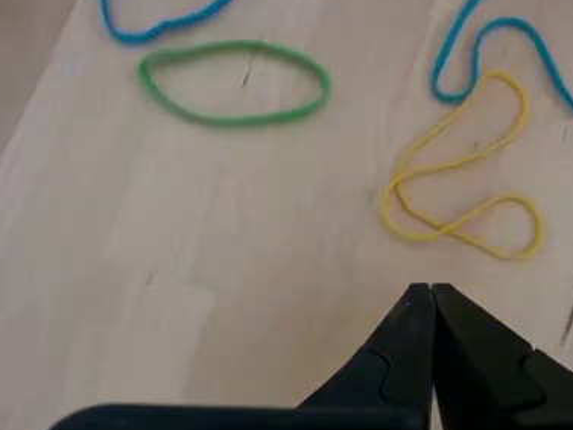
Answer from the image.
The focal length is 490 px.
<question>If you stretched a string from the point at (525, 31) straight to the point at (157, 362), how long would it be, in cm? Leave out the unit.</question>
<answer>21.0</answer>
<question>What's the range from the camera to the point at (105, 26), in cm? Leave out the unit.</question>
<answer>21.4</answer>
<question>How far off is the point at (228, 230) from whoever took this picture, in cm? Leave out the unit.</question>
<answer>20.0</answer>
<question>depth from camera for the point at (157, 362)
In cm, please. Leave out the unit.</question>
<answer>19.2</answer>
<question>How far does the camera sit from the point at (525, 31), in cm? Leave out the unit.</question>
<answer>21.1</answer>
